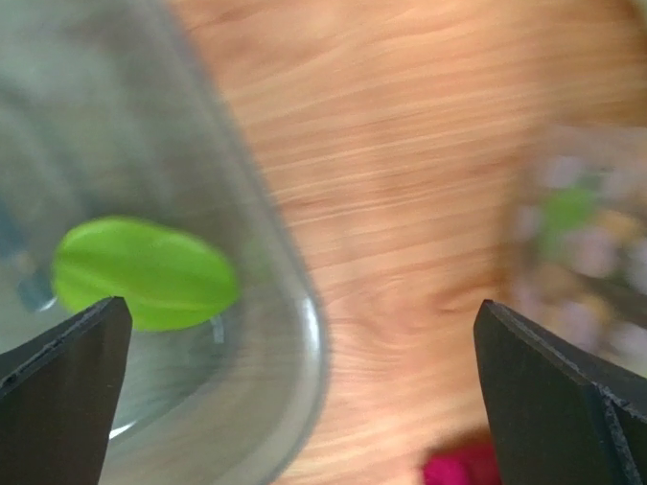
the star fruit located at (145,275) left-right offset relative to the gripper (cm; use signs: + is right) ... -8.4
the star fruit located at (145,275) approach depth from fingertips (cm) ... 11.0
